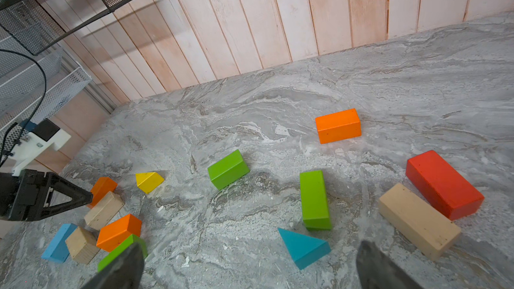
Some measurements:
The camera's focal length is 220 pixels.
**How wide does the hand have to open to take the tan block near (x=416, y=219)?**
3.7 cm.

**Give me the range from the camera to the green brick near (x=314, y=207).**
25.2 cm.

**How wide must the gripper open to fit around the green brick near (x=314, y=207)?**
2.9 cm.

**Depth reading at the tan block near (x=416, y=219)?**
20.5 cm.

